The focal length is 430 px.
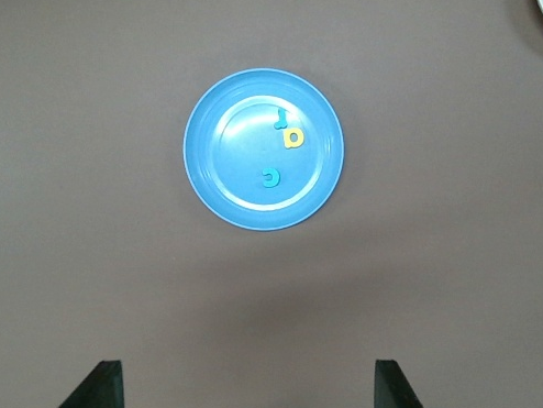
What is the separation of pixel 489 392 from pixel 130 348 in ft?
1.640

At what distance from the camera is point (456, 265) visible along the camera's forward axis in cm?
55.6

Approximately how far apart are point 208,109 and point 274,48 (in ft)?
0.365

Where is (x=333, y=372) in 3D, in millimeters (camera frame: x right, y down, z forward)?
(85, 231, 580)

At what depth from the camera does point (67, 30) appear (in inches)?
21.17

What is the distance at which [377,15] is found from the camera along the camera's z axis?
52.2 centimetres

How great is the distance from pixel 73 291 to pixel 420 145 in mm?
501

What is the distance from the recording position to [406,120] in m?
0.536

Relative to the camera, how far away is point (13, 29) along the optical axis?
21.26 inches

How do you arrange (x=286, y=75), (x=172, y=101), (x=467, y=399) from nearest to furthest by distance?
(x=286, y=75)
(x=172, y=101)
(x=467, y=399)

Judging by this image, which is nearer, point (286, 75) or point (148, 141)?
point (286, 75)

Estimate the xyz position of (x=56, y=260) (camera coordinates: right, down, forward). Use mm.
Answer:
(-290, 76, 575)

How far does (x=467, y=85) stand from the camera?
1.734ft

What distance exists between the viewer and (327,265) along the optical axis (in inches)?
22.15

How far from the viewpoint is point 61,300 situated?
1.909 ft

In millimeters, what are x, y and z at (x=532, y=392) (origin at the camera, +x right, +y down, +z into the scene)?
(360, 259, 574)

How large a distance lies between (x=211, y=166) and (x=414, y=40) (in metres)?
0.298

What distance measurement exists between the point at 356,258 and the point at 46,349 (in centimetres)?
44.6

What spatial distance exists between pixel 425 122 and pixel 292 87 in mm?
174

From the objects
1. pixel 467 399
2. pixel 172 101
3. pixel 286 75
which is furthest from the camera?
pixel 467 399

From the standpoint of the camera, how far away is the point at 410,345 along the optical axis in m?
0.572

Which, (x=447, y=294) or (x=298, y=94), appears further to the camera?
(x=447, y=294)

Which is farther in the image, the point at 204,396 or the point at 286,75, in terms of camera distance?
the point at 204,396
